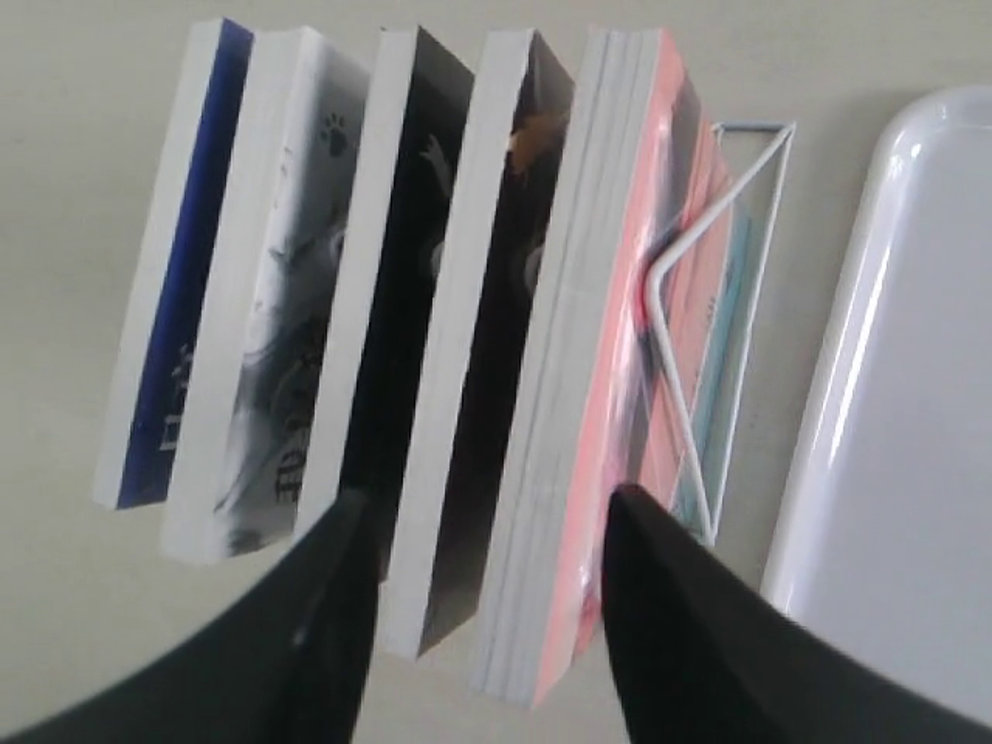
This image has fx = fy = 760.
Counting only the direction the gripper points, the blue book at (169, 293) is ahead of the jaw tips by 11 centimeters.
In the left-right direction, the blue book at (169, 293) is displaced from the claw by 9 centimeters to the left.
